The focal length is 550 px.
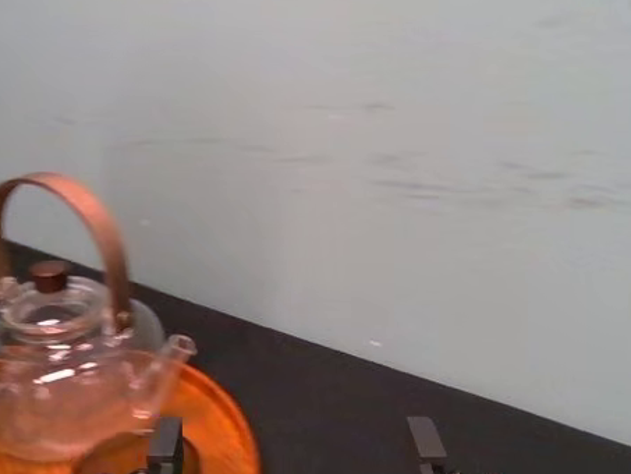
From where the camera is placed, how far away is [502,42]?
1.215ft

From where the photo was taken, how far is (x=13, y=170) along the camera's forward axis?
76.0cm

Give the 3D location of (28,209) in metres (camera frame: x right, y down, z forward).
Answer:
(-0.416, -0.040, 0.767)

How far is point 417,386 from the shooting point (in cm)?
46.3

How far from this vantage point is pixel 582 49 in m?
0.35

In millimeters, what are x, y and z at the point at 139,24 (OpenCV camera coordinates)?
(-176, -213, 549)

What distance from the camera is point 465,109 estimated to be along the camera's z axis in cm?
39.6

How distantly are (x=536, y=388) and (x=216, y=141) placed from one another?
35.7cm

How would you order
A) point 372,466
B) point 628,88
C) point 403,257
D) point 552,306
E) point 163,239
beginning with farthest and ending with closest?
point 163,239 → point 403,257 → point 552,306 → point 372,466 → point 628,88

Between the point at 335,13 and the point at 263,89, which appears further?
the point at 263,89

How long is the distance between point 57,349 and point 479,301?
1.024 ft

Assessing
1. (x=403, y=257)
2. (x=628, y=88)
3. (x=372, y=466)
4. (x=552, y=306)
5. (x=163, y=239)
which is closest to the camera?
(x=628, y=88)

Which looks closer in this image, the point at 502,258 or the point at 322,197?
the point at 502,258

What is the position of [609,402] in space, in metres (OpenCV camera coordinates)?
(0.211, 0.119, 0.402)

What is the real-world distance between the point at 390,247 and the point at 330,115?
12.0 cm

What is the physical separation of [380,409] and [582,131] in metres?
0.24

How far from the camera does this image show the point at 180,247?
0.61m

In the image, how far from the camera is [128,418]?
35.7 cm

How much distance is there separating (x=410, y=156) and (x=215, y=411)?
248 millimetres

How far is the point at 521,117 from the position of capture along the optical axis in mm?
378

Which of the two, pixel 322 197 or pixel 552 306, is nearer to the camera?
pixel 552 306

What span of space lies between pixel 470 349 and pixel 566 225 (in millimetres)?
128

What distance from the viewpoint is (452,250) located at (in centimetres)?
43.6
